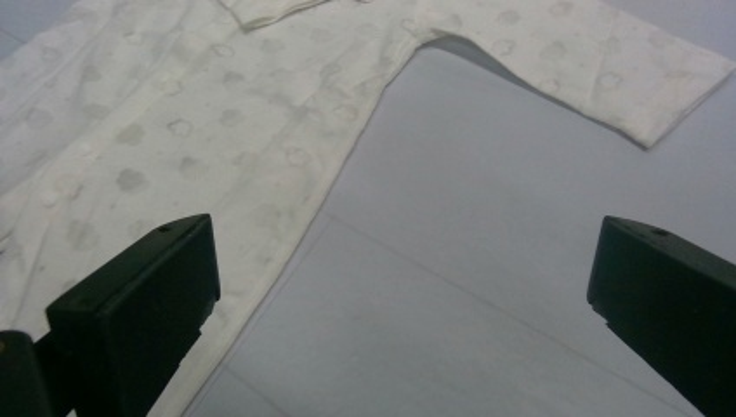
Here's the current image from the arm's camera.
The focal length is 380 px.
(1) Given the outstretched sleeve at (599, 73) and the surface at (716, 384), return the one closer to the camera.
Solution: The surface at (716, 384) is closest.
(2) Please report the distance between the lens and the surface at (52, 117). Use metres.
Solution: It's 0.255 m away.
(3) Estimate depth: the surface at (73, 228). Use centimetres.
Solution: About 21.1 cm from the camera.
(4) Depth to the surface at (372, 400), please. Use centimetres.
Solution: 16.9 cm or so.
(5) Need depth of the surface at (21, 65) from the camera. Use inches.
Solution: I'd say 11.1 in.
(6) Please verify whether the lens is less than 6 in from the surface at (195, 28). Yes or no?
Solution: no
